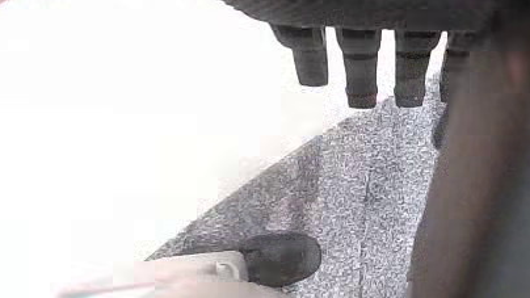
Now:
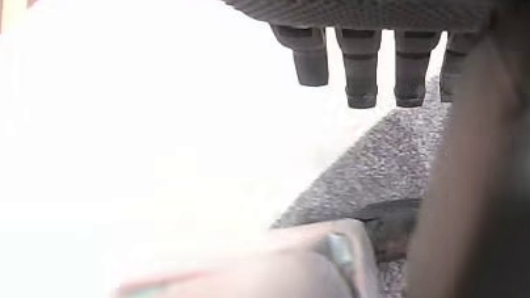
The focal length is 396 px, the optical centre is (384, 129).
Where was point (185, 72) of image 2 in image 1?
[129, 80]
